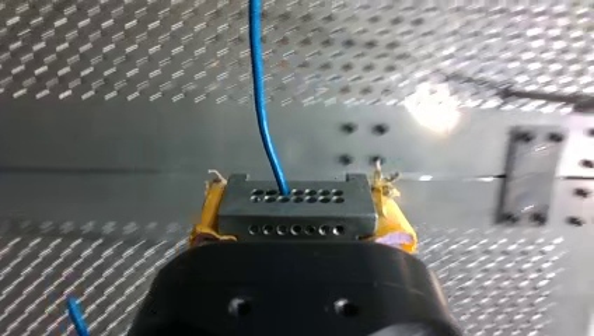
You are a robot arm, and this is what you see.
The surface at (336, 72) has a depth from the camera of 40.6cm.
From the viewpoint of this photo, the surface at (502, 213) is 44.7cm away.
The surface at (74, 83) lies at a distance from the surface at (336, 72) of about 24.1cm.
